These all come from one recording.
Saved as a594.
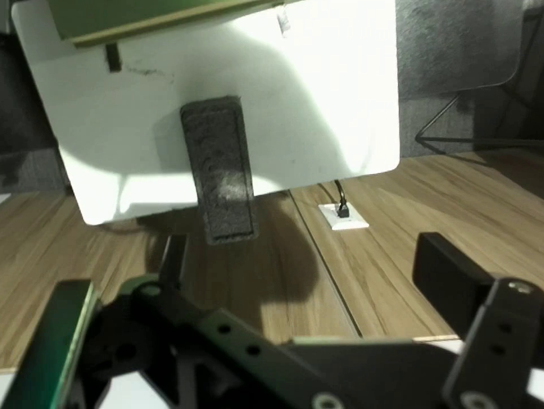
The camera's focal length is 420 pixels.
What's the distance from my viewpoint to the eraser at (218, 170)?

34.5 cm

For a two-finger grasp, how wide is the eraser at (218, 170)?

4.9 cm

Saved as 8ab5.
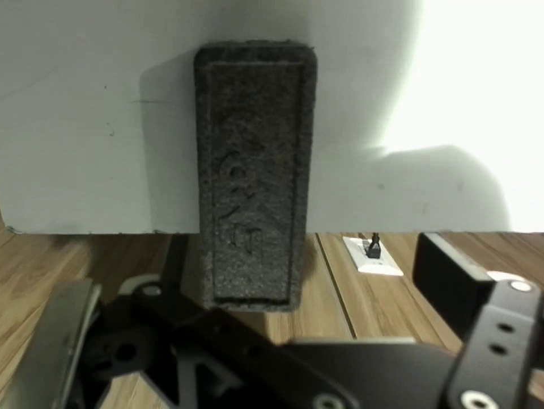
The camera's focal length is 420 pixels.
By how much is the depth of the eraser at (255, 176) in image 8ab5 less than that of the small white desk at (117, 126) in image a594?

19.5 cm

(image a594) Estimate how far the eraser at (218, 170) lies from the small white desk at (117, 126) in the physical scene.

10.0 cm

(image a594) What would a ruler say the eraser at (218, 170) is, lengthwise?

12.5 cm

